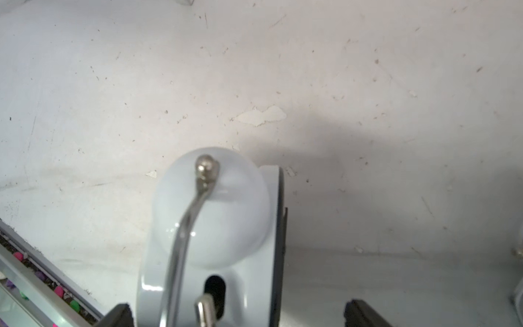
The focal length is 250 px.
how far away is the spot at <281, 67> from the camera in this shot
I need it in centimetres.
17.3 centimetres.
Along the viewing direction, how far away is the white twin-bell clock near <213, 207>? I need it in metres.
0.064 metres.
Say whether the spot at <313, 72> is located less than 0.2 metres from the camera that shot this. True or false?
True.
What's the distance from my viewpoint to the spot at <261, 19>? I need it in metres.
0.181 metres.
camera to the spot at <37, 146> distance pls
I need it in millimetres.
208 millimetres.
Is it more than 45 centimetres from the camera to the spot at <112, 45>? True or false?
False.
